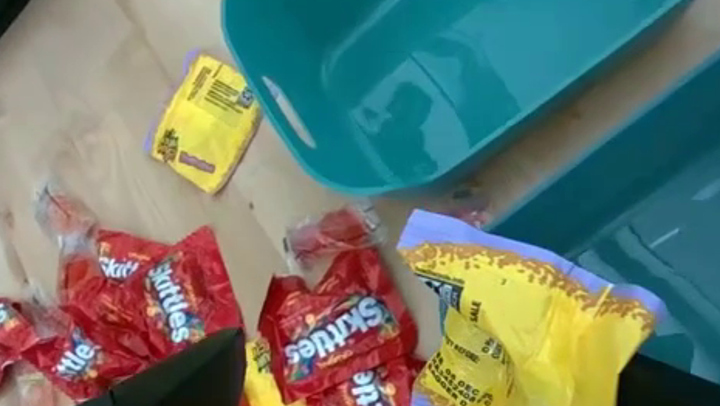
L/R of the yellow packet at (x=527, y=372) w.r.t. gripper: right
